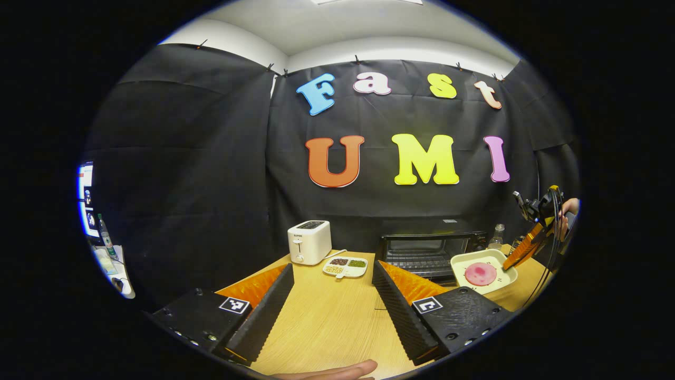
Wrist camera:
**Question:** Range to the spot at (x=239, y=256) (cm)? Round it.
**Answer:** 71 cm, roughly.

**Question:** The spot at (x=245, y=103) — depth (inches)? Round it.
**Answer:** 28 in.

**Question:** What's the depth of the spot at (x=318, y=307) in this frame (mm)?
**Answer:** The spot at (x=318, y=307) sits about 323 mm away.

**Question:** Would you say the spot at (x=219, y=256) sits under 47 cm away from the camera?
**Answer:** No.

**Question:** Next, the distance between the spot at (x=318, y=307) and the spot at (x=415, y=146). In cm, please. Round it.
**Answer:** Somewhere around 81 cm.

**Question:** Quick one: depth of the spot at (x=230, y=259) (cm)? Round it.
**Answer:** It's about 66 cm away.

